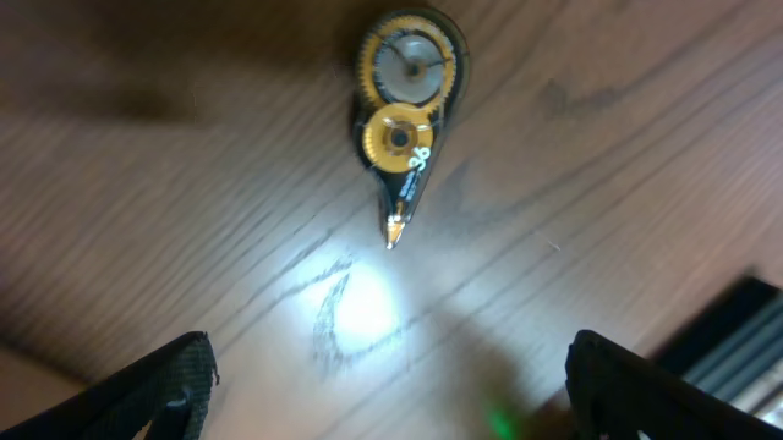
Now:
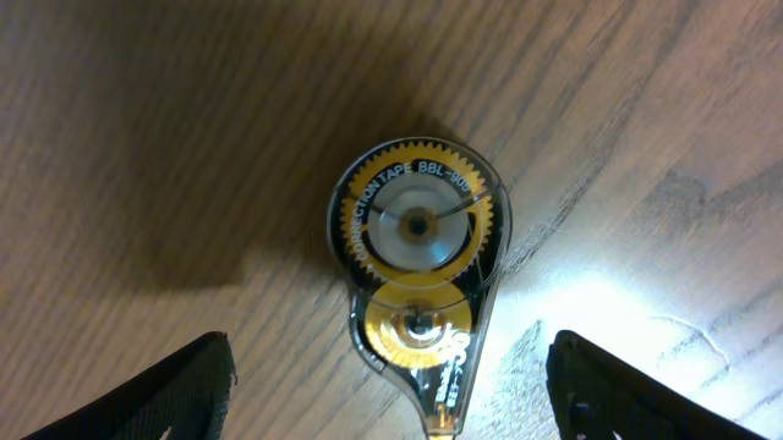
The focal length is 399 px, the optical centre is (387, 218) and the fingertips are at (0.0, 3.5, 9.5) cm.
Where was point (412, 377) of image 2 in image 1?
[387, 176]
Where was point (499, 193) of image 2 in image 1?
[463, 60]
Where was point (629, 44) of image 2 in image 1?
out of view
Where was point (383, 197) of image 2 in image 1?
[397, 45]
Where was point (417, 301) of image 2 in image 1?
[404, 118]
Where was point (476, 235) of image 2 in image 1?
[443, 89]
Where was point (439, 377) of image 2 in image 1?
[405, 178]
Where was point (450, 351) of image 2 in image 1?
[416, 160]
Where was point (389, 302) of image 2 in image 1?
[384, 119]
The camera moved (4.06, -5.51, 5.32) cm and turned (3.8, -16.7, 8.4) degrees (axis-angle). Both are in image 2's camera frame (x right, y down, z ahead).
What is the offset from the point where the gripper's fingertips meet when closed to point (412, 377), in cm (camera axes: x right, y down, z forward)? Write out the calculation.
Match in image 1: (387, 176)
Lens distortion: small
Without the rotation = (387, 176) rotated by (-3.8, 16.7, -8.4) degrees = (501, 193)
Parallax in y = 193 - 377 = -184 px
Pixels from centre = 193 - 218 = -25 px
Depth = (focal length * move down - pixels from centre * move ahead) / parallax = (399 * (-5.51) - (-25) * 5.32) / (-184) = (-2198.49 - (-133)) / (-184) = -2065.49 / (-184) = 11.2 cm
Right of the camera = (x - centre x) * depth / focal length = (412 - 387) * 11.2 / 399 = 0.7 cm
Down from the camera = (y - centre y) * depth / focal length = (377 - 218) * 11.2 / 399 = 4.5 cm
From the fingertips = (right, down, depth) - fingertips = (0.7, 4.5, 11.2) - (0.0, 3.5, 9.5) = (0.7, 1.0, 1.7) cm
If I closed now, would that point be between the fingertips? maybe
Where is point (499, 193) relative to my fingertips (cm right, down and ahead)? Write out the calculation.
Match in image 1: (463, 60)
Lens distortion: small
Without the rotation = (463, 60) rotated by (-3.8, 16.7, -8.4) degrees = (565, 58)
Parallax in y = 58 - 193 = -135 px
Pixels from centre = 58 - 218 = -160 px
Depth = (focal length * move down - pixels from centre * move ahead) / parallax = (399 * (-5.51) - (-160) * 5.32) / (-135) = (-2198.49 - (-851.2)) / (-135) = -1347.29 / (-135) = 10.0 cm
Right of the camera = (x - centre x) * depth / focal length = (499 - 387) * 10.0 / 399 = 2.8 cm
Down from the camera = (y - centre y) * depth / focal length = (193 - 218) * 10.0 / 399 = -0.6 cm
From the fingertips = (right, down, depth) - fingertips = (2.8, -0.6, 10.0) - (0.0, 3.5, 9.5) = (2.8, -4.1, 0.5) cm
If I closed now, would that point be between the fingertips? no
